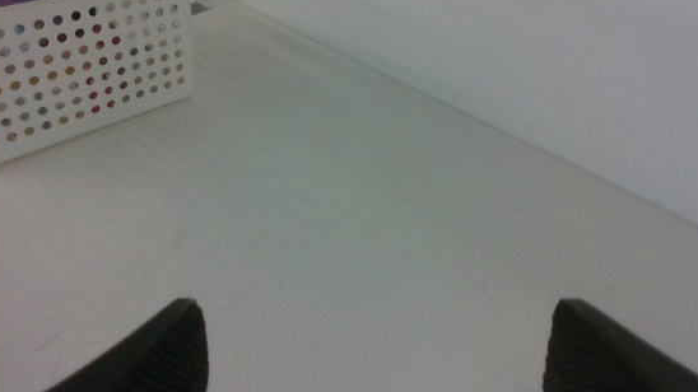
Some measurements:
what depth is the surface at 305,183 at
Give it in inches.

21.5 in.

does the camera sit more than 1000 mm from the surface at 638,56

No.

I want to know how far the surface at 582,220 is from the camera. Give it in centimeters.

53.9 cm.

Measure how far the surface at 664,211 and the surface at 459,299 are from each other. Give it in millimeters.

252 mm.

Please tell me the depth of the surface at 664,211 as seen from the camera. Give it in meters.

0.561 m.

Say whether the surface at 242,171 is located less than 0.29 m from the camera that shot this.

No.

